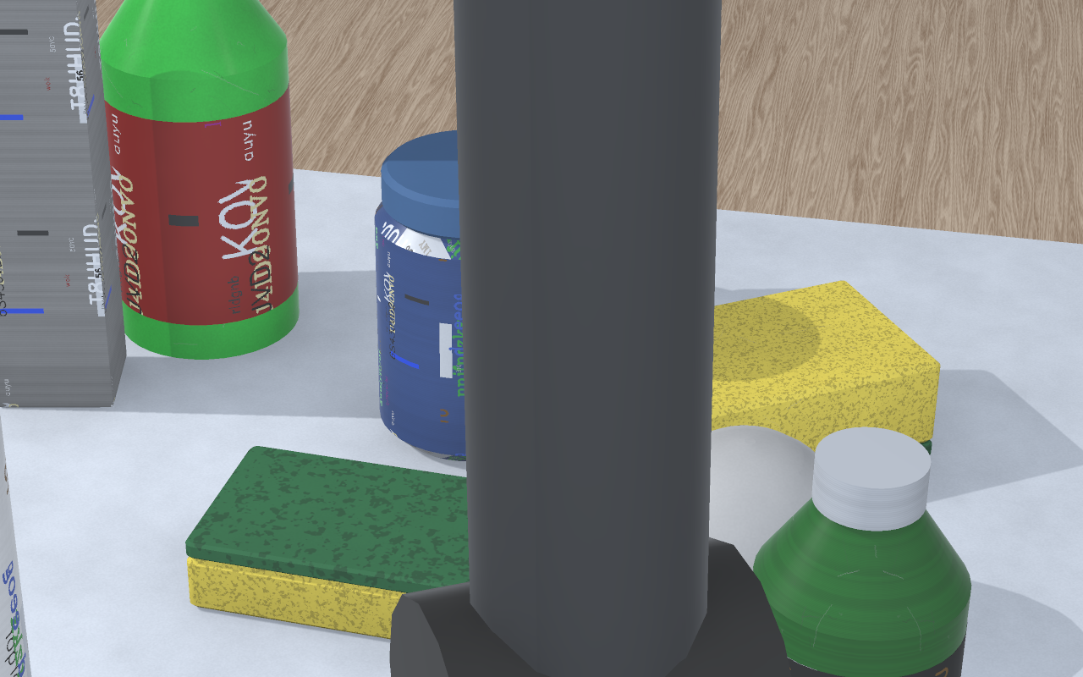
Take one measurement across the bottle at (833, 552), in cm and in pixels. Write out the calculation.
Real size ≈ 5.2 cm
Edge pixels: (758, 552), (955, 552)
Apparent size = 955 - 758 = 197 px
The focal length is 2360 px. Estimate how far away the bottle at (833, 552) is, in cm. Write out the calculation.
Depth = focal length * real size / apparent size = 2360 * 5.2 / 197 = 62.3 cm
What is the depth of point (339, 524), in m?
0.757
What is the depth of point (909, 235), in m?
0.998
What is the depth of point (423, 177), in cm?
80.2
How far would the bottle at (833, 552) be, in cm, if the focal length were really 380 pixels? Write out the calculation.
Depth = focal length * real size / apparent size = 380 * 5.2 / 197 = 10.0 cm
